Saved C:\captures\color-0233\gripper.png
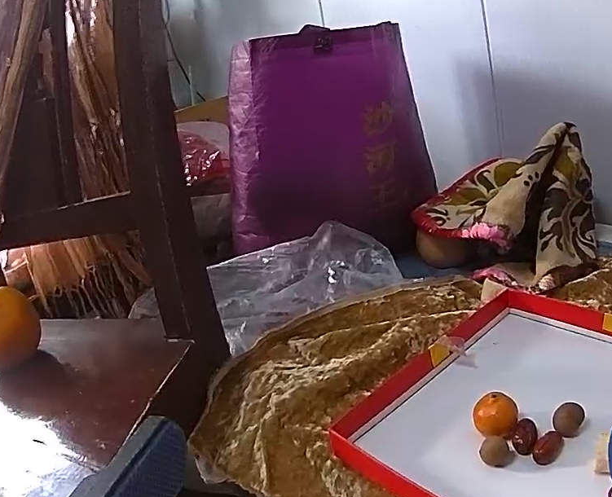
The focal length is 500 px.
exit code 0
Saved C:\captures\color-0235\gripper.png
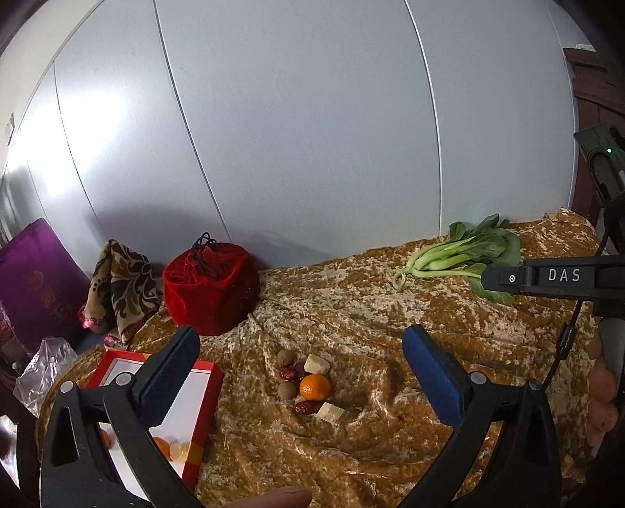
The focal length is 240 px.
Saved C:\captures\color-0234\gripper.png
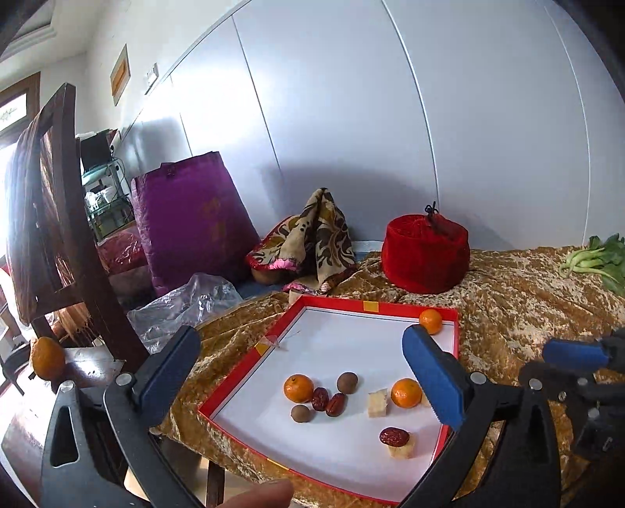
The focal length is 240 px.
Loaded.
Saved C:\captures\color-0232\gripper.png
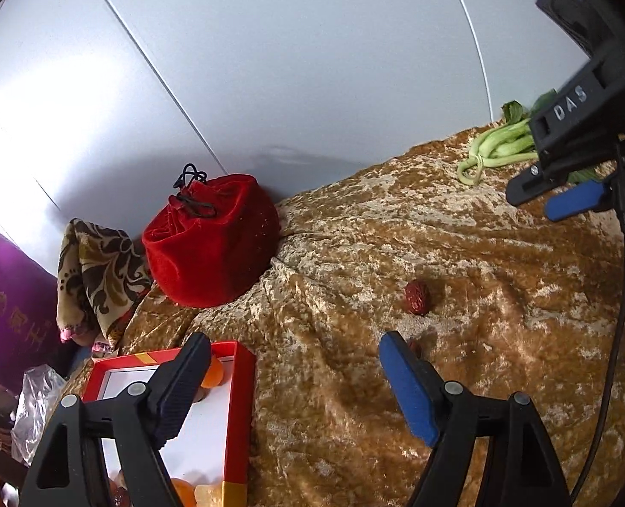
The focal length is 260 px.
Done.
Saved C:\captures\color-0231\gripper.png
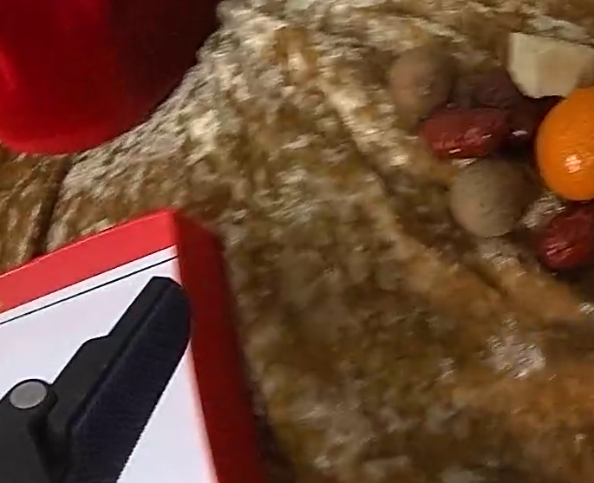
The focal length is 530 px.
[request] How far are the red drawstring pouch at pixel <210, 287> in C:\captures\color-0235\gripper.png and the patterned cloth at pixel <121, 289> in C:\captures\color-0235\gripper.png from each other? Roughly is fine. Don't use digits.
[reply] twenty-three centimetres
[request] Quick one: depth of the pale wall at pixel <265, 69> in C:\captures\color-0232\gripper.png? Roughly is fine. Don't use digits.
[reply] twenty-five centimetres
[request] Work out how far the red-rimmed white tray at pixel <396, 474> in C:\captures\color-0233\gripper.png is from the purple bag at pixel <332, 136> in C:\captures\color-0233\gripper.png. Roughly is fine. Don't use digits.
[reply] thirty-eight centimetres
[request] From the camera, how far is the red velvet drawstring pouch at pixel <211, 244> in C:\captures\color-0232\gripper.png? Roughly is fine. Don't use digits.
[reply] twenty-four centimetres
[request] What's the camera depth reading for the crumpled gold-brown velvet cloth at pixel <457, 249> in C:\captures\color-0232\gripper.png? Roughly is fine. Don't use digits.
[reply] nineteen centimetres
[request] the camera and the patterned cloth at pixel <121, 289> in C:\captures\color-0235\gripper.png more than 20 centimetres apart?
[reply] yes
